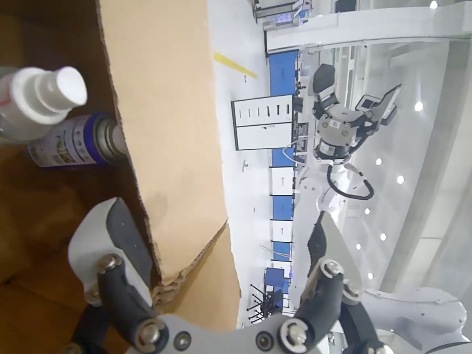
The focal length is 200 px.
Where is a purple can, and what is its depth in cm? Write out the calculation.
Location: (69, 141)
Edge pixels: (71, 118), (79, 165)
Apparent span = √((79 − 71)² + (165 − 118)²) = 48 px
Physical span ≈ 3.7 cm
Distance = focal length × physical span / apparent span = 200 × 3.7 / 48 = 15.4 cm
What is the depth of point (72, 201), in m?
0.21
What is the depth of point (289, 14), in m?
3.59
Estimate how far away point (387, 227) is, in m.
5.36
